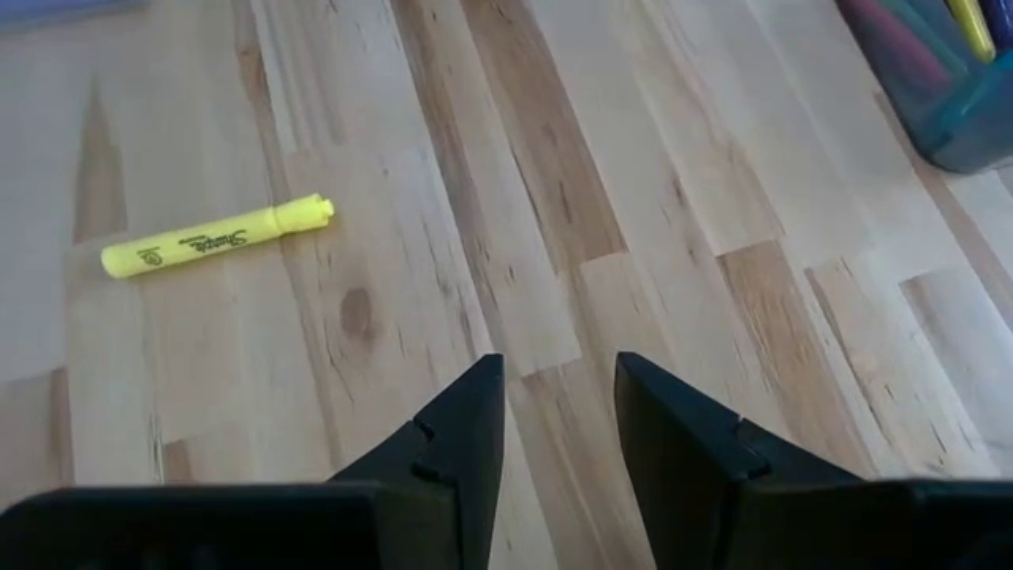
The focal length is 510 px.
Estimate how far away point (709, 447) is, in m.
0.065
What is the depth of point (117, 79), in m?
0.322
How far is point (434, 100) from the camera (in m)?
0.315
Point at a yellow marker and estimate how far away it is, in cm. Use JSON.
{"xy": [163, 250], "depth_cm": 27.2}
